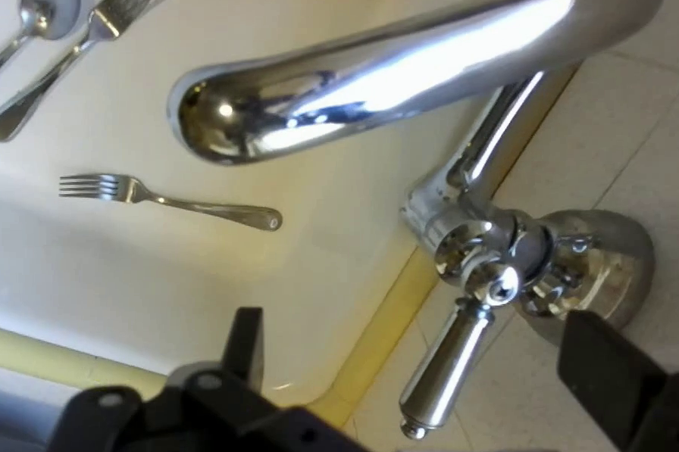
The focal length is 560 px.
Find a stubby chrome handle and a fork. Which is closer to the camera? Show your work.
Stubby chrome handle: at (445, 366), depth ≈ 20.2 cm
Fork: at (180, 204), depth ≈ 55.7 cm
Compare the depths: 20.2 < 55.7
Closer to the camera: stubby chrome handle
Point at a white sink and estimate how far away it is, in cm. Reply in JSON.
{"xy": [118, 278], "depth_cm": 51.9}
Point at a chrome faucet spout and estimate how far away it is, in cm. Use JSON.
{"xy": [377, 74], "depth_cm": 15.5}
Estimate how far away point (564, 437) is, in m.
0.259
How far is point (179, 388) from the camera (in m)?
0.115
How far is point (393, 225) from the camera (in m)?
0.429
